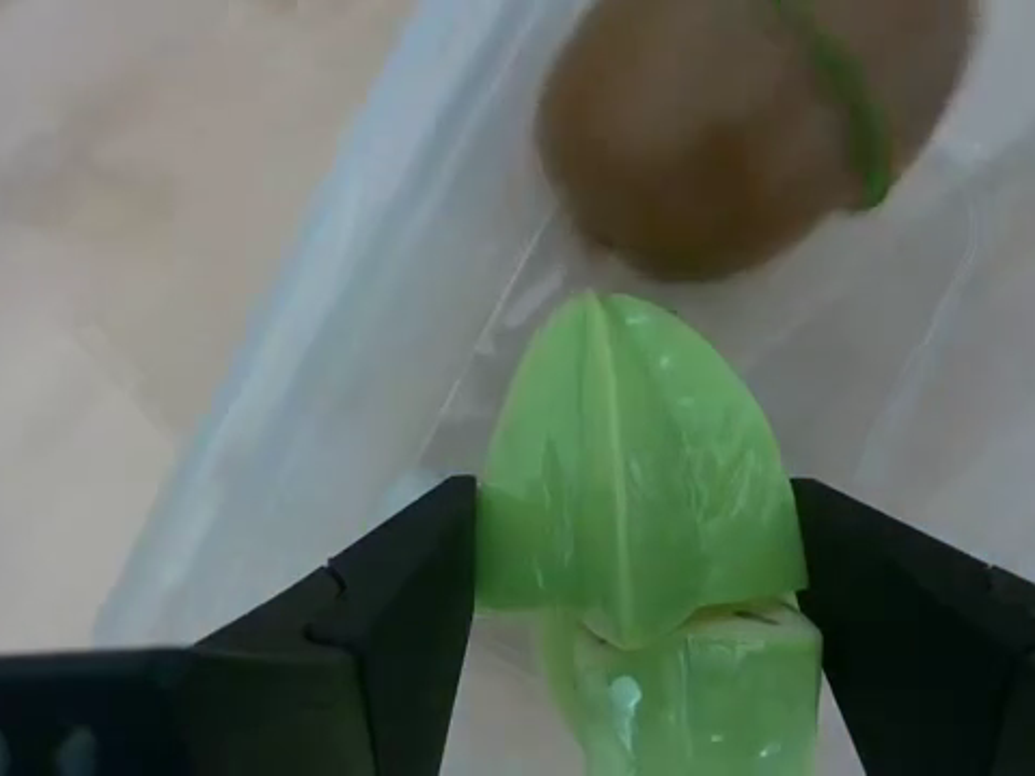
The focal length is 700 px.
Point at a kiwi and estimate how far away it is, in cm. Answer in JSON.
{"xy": [742, 111], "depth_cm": 9.4}
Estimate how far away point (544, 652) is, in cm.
10.3
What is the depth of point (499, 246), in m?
0.138
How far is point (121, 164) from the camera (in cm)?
13.1
